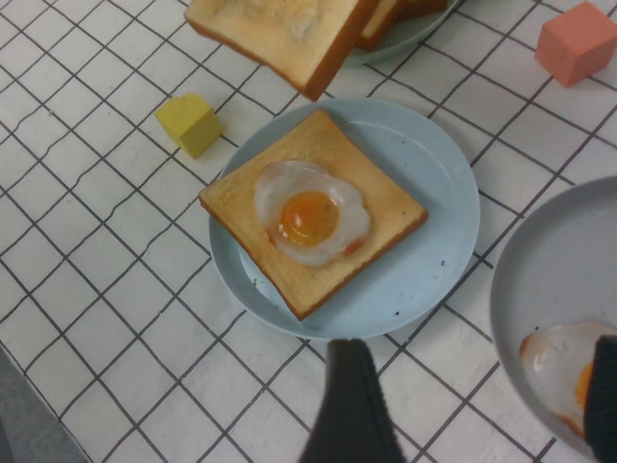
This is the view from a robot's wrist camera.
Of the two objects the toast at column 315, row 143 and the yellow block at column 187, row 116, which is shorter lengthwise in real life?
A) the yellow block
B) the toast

A

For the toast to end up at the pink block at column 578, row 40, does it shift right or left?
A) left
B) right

B

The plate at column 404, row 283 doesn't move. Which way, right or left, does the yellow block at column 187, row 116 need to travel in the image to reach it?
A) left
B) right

B

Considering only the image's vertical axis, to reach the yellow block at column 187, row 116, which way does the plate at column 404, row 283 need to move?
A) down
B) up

B

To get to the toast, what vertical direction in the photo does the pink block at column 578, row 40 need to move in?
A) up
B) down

B

